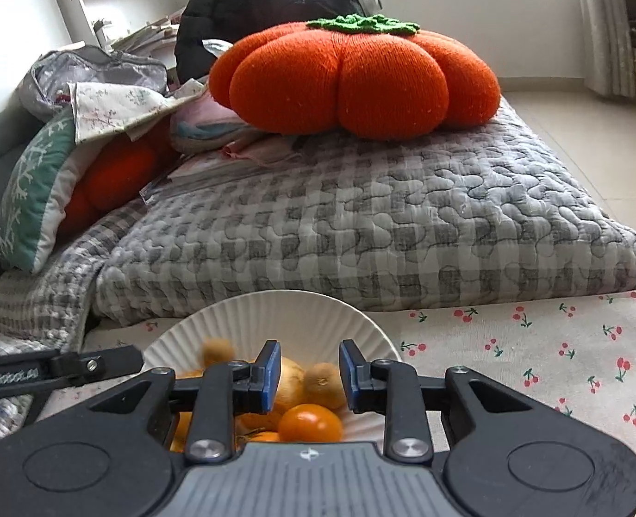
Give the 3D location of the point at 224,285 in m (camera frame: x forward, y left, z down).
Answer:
(0.298, 0.083, 0.024)

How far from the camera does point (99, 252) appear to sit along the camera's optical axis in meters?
0.408

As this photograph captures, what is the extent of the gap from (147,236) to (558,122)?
175.7 centimetres

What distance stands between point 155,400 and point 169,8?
2374mm

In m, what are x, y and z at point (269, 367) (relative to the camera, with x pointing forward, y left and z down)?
(0.108, 0.016, 0.036)

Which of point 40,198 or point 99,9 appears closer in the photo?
point 40,198

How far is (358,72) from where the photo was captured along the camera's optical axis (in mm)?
285

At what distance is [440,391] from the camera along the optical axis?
0.287ft

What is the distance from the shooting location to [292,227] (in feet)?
0.936

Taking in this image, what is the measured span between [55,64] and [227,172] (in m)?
0.845

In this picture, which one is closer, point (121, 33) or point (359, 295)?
point (359, 295)

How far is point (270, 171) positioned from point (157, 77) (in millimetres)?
704

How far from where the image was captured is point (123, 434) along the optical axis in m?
0.053

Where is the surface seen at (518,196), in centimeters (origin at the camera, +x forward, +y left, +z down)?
(22.8, -15.3, -4.8)

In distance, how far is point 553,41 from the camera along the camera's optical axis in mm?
1363

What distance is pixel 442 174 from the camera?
0.879 feet

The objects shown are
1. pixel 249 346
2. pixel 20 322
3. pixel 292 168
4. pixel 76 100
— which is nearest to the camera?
pixel 249 346

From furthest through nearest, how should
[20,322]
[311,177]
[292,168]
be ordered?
[20,322] > [292,168] > [311,177]

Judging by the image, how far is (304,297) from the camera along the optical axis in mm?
240

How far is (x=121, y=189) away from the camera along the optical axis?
495 millimetres

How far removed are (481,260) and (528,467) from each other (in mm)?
202

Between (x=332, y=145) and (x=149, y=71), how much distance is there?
29.61 inches

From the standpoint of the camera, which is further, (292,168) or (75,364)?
(292,168)
